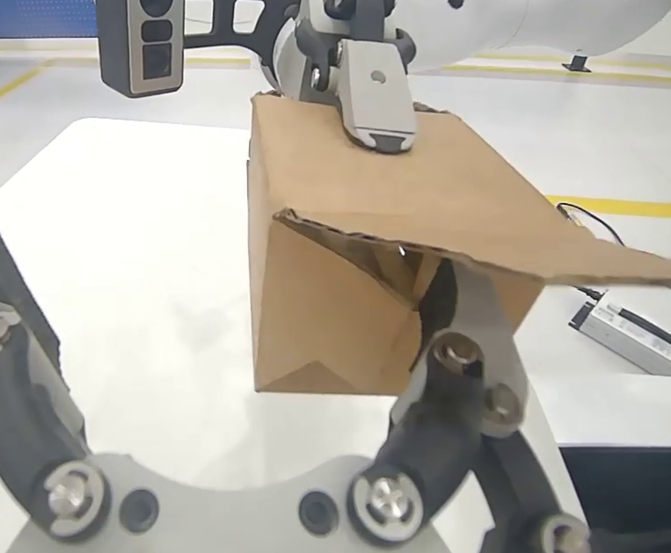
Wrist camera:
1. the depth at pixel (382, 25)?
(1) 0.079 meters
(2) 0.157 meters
2
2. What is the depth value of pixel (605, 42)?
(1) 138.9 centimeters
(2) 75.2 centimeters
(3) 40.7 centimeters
3
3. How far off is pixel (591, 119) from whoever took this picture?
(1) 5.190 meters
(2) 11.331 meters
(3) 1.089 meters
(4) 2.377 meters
4
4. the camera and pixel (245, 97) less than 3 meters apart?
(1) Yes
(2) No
1
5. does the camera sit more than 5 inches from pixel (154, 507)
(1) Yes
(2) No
2
